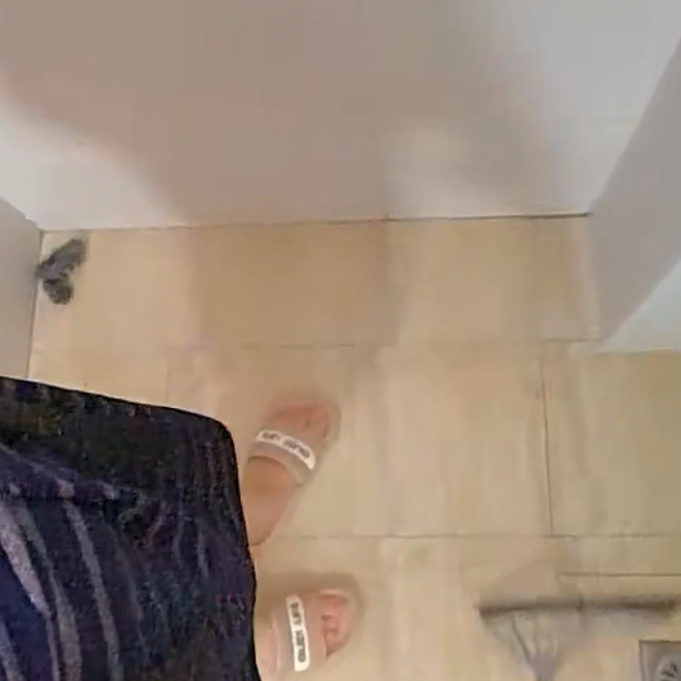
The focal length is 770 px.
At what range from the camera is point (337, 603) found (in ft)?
3.743

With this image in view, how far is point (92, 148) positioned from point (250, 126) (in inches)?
8.71

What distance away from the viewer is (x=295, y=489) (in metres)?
1.166

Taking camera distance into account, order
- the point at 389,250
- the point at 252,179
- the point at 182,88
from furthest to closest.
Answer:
the point at 389,250, the point at 252,179, the point at 182,88

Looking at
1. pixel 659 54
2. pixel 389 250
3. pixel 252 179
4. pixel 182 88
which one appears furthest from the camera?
pixel 389 250

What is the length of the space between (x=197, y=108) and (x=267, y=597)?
2.324 ft

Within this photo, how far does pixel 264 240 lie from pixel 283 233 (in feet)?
0.113

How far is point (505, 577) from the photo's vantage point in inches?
42.84

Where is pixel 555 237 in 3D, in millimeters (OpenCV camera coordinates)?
(349, -167, 1235)

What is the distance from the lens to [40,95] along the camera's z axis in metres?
0.993

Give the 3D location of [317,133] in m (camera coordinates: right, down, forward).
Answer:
(-0.031, -0.286, 1.065)

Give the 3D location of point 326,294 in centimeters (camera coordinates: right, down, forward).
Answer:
(-2.3, -7.6, 127.4)

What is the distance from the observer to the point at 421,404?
1225 mm

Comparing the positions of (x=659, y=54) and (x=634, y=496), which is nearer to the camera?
(x=659, y=54)

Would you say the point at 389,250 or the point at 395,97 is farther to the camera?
the point at 389,250

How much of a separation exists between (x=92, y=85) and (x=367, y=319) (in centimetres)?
53.2

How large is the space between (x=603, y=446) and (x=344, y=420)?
40.5 cm

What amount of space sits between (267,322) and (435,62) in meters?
0.518

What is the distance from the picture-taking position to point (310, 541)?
1186mm

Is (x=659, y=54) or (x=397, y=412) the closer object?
(x=659, y=54)

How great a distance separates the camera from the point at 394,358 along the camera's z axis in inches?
48.94

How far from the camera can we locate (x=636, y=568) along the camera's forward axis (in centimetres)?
113.0

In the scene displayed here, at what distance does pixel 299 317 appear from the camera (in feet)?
4.168
